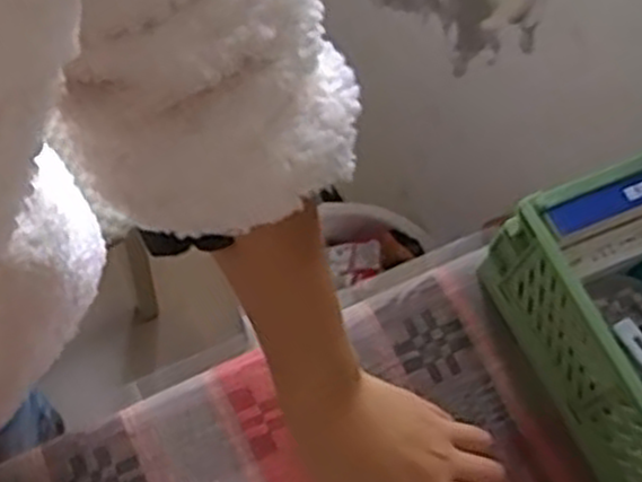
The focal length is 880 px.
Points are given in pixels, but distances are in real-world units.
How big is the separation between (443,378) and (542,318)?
7.8 cm

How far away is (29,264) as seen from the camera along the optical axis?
1.409 feet

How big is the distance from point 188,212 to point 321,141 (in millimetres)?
66

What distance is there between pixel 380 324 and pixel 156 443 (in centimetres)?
18.0

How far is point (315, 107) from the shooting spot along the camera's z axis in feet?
1.29

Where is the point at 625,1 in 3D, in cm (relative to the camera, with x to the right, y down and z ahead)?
(23.0, -18.3, 71.2)

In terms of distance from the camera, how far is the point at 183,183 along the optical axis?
0.38m

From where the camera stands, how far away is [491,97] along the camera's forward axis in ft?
3.04

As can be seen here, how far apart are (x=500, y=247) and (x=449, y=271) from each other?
0.04m

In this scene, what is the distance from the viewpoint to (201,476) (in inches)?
22.42

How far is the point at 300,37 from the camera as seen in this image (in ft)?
1.21

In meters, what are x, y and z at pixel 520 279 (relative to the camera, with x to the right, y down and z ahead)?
(0.131, 0.027, 0.607)

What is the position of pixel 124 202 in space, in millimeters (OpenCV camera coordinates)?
(-92, -17, 398)

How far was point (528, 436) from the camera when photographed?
0.61 meters

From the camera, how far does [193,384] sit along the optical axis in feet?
1.97

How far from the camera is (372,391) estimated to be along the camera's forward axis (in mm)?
523
